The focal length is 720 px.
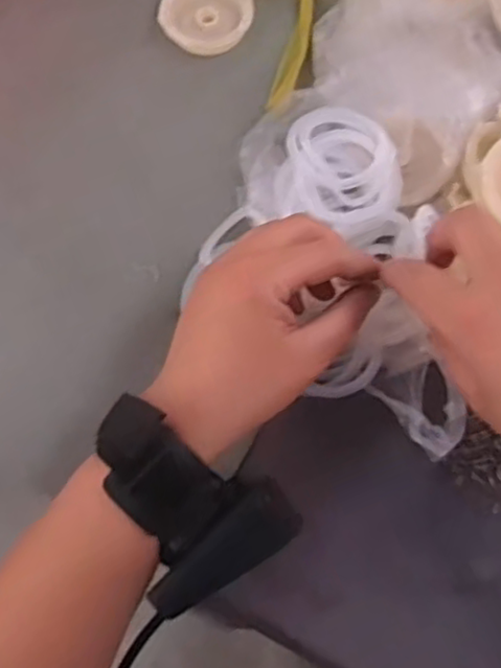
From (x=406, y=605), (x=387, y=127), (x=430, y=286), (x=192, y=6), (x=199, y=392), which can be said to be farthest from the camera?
(x=192, y=6)

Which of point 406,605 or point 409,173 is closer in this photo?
point 406,605

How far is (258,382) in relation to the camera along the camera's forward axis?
1.021ft

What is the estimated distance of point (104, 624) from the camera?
34.8cm

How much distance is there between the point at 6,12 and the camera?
48.0 cm

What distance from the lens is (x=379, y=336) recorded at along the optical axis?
36.8cm

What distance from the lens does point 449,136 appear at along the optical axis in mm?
383

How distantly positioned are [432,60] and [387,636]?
0.966ft

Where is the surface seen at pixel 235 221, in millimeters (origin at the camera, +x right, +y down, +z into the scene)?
(-8, -66, 413)

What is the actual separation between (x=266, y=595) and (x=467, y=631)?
0.317 ft

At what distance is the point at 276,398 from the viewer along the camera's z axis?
0.316 metres

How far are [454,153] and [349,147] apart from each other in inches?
2.31

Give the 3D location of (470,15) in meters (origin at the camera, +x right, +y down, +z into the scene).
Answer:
(0.127, -0.185, 0.392)

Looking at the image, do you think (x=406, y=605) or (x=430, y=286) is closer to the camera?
(x=430, y=286)

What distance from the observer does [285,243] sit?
1.063 ft

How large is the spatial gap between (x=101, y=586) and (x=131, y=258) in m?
0.174

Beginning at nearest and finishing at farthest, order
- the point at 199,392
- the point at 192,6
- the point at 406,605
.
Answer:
the point at 199,392, the point at 406,605, the point at 192,6

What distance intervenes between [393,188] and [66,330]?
0.658 ft

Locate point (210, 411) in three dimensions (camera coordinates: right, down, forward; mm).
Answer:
(-16, 32, 316)

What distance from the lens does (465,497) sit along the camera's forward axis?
365 millimetres

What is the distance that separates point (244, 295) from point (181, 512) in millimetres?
100

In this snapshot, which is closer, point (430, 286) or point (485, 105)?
point (430, 286)

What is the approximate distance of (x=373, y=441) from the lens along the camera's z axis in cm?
37.0
